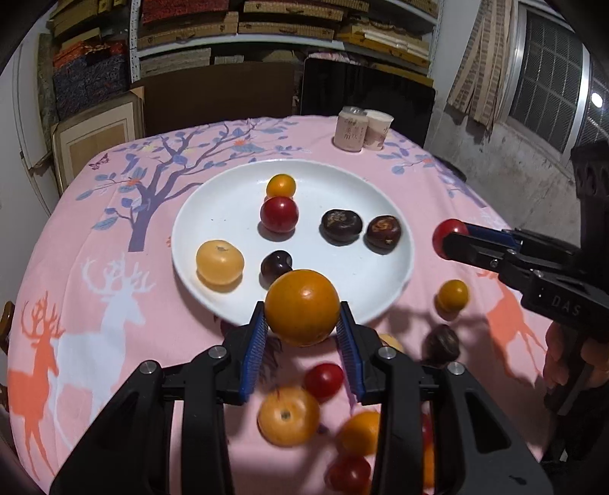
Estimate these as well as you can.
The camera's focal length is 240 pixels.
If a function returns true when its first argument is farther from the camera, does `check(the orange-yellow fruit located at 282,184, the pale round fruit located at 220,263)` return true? Yes.
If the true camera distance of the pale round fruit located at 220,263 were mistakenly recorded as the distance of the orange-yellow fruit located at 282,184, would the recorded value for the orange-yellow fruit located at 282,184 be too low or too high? Too low.
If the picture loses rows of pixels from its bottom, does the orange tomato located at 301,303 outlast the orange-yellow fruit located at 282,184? No.
